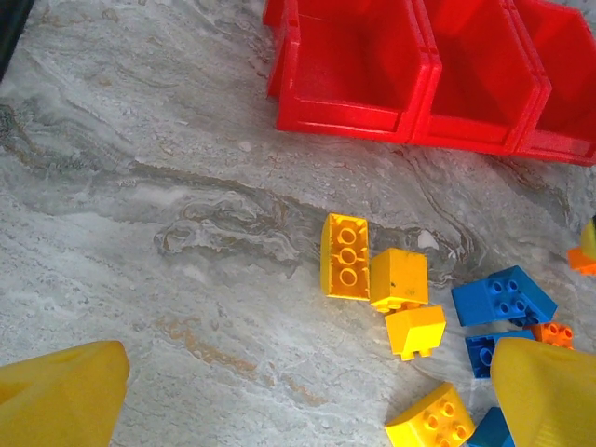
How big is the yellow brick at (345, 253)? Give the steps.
Physical size: about 6.2 cm
Edge pixels: (345, 216), (345, 297)
Size in pixels = 297 - 216 = 81 px
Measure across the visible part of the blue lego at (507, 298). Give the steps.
Physical size: about 7.3 cm
Edge pixels: (456, 307), (543, 292)
Size in pixels = sqrt((543 - 456)^2 + (307 - 292)^2) = 88 px
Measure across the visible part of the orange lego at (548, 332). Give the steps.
Physical size: about 3.7 cm
Edge pixels: (527, 328), (572, 337)
Size in pixels = sqrt((572 - 527)^2 + (337 - 328)^2) = 46 px
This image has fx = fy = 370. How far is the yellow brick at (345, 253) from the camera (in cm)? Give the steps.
Distance = focal length * physical size / size in pixels = 370 * 6.2 / 81 = 28.3 cm
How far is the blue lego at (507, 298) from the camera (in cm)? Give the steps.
Distance = focal length * physical size / size in pixels = 370 * 7.3 / 88 = 30.7 cm
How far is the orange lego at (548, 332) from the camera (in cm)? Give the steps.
Distance = focal length * physical size / size in pixels = 370 * 3.7 / 46 = 29.8 cm
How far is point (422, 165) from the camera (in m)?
0.36
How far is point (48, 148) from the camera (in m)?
0.26
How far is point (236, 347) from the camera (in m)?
0.24
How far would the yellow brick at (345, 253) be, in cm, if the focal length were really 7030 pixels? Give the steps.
Distance = focal length * physical size / size in pixels = 7030 * 6.2 / 81 = 538.1 cm
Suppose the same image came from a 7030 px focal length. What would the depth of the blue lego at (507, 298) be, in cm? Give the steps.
Distance = focal length * physical size / size in pixels = 7030 * 7.3 / 88 = 583.2 cm
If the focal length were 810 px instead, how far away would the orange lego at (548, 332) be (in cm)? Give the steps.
Distance = focal length * physical size / size in pixels = 810 * 3.7 / 46 = 65.2 cm
